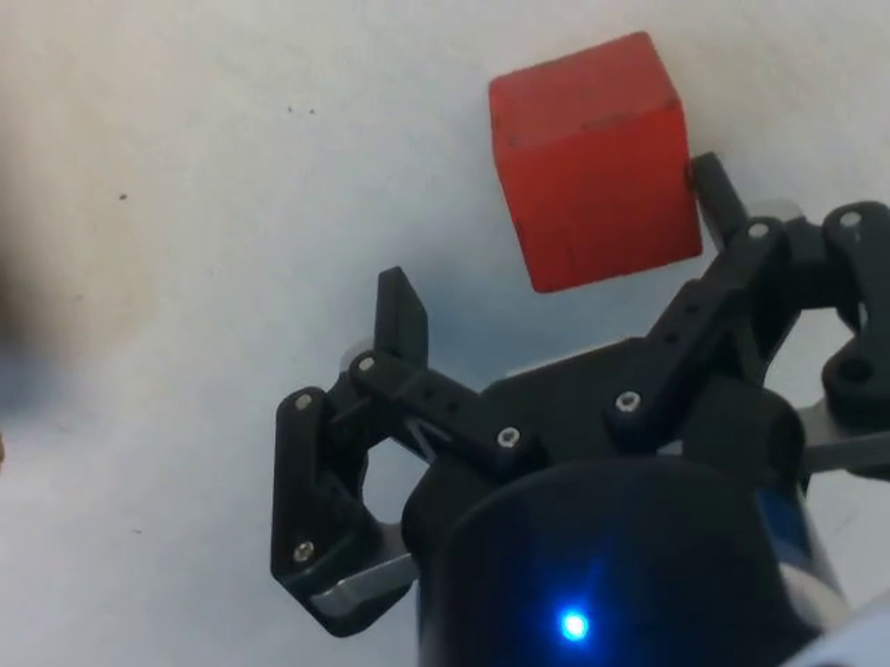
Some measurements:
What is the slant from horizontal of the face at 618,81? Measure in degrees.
90 degrees.
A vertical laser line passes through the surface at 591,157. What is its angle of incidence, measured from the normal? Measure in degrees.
1 degree.
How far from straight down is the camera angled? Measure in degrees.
39 degrees.
